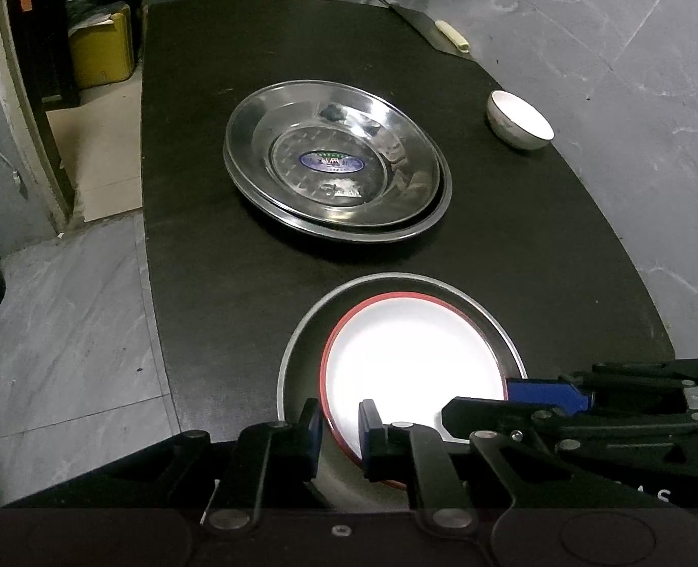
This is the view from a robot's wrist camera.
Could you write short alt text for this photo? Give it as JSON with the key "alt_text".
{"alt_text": "Dark gripper jaws reach towards dishes on a black table, with shiny metal dishes and a small bowl further back."}
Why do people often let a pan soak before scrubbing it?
To loosen stuck-on food
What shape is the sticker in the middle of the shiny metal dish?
Oval
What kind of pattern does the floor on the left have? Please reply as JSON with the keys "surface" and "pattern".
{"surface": "floor", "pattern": "grey marble-like veining"}
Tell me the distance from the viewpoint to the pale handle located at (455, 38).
51.7 cm
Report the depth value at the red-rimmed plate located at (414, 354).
17.5 cm
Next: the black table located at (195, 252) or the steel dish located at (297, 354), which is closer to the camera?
the steel dish
